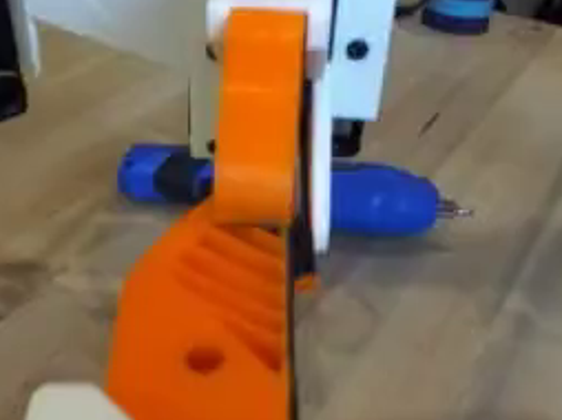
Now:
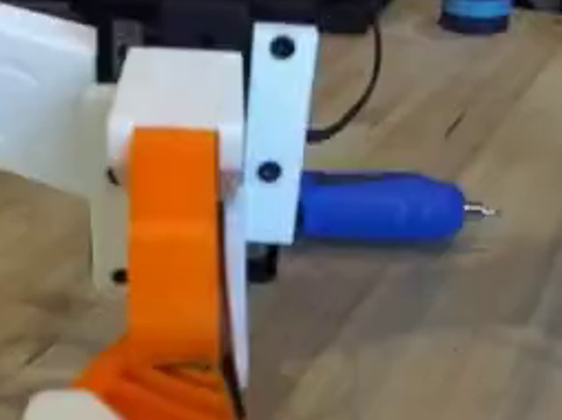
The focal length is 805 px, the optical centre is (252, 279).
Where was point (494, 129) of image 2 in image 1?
[469, 129]
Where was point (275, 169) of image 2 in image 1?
moved
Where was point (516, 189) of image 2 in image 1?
[488, 190]
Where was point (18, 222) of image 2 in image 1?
out of view
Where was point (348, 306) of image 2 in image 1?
[316, 294]
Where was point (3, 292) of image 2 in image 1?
out of view
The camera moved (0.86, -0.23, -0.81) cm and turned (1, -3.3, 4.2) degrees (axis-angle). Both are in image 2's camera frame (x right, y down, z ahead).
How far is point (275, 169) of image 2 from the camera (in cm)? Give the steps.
Same point in image 1: it moved, so can't triangulate
Depth ≈ 25.3 cm
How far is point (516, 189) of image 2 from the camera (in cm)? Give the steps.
Same point in image 1: (488, 190)
Lens distortion: small
With the camera's turn undone = (488, 190) rotated by (-1, 3.3, -4.2) degrees = (532, 184)
Parallax in x = 532 - 516 = 16 px
Pixels from centre = 532 - 252 = 280 px
Depth = (focal length * move right - pixels from centre * move ahead) / parallax = (805 * 0.86 - 280 * (-0.81)) / 16 = (692.3 - (-226.8)) / 16 = 919.1 / 16 = 57.4 cm
